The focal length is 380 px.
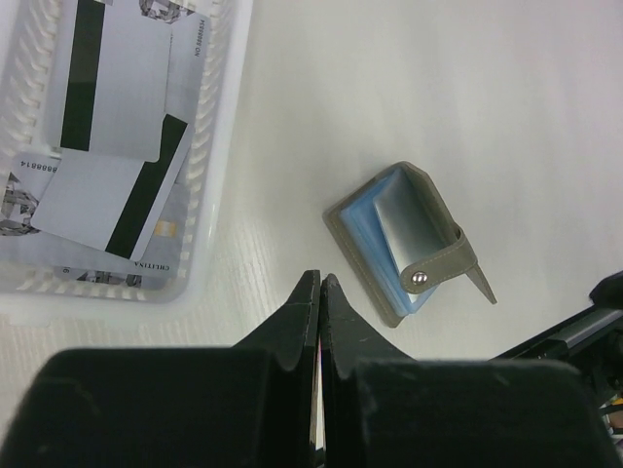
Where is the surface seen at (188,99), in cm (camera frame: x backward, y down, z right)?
(-23.0, -8.2, -7.8)

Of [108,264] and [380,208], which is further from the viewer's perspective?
[380,208]

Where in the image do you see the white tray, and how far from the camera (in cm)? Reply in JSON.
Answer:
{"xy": [210, 224], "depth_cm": 19.8}

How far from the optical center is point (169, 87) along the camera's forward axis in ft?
0.739

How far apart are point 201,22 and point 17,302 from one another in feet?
0.618

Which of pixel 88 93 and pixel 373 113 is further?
pixel 373 113

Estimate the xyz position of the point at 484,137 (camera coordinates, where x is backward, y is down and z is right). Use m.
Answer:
(-0.365, -0.093, 0.162)

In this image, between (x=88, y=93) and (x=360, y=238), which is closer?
(x=88, y=93)

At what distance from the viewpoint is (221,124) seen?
20.7 cm

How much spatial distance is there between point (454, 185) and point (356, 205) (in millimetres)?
121

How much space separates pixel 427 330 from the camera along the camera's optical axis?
314mm

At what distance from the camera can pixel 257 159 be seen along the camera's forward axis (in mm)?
253

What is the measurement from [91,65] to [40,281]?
11.8 cm

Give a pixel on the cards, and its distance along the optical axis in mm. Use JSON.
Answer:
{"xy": [107, 185], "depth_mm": 203}

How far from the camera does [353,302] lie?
28.1 centimetres

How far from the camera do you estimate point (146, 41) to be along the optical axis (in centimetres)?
22.1

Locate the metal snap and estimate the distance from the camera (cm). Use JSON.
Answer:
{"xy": [420, 278], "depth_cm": 23.3}

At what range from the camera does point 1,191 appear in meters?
0.182

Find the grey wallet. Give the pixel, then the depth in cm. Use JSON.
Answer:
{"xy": [403, 244], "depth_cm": 27.5}

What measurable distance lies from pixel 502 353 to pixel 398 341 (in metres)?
0.129

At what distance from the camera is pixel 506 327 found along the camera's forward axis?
36.1 centimetres
